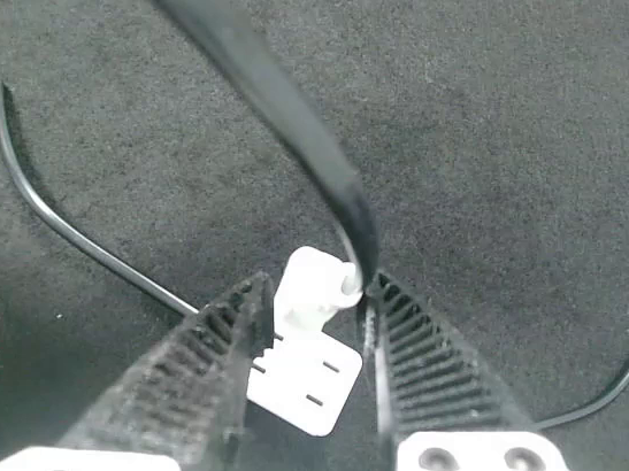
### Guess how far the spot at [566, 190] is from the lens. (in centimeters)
23.1 cm

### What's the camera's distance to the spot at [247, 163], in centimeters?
21.5 cm

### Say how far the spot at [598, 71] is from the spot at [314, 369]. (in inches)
7.9 in

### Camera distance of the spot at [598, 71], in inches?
10.0 in

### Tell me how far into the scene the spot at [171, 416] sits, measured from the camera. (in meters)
0.088 m

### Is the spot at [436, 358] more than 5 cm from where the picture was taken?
yes

